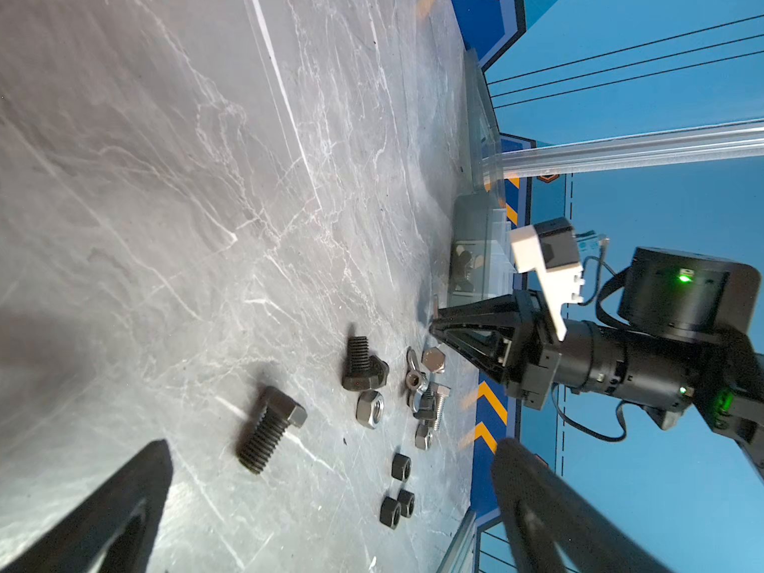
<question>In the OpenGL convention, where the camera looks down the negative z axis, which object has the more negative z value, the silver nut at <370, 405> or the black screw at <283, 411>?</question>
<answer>The silver nut.</answer>
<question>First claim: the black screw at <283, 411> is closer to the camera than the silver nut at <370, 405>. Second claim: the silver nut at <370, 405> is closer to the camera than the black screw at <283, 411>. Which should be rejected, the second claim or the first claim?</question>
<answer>The second claim.</answer>
